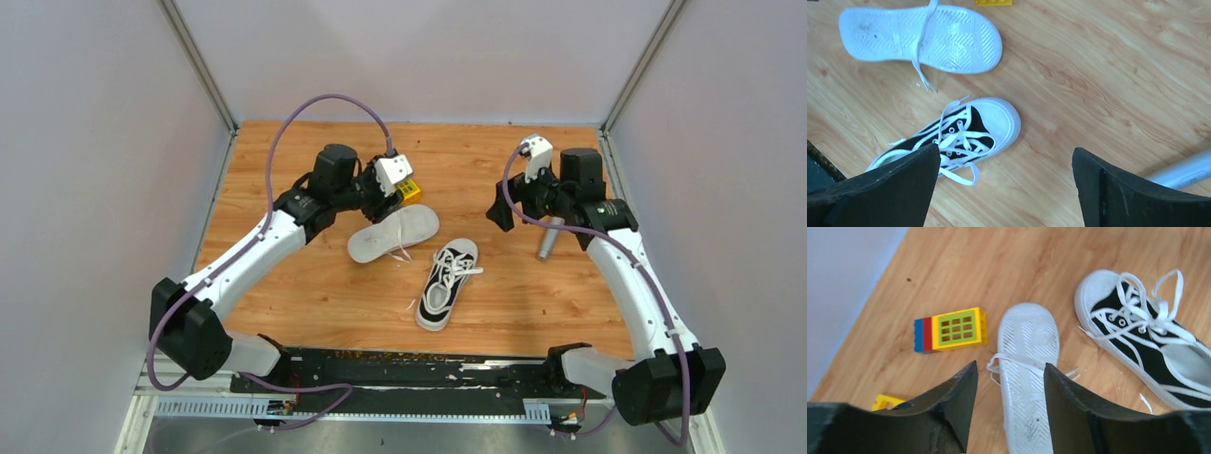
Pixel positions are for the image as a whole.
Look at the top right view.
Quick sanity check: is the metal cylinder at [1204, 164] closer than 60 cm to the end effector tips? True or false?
true
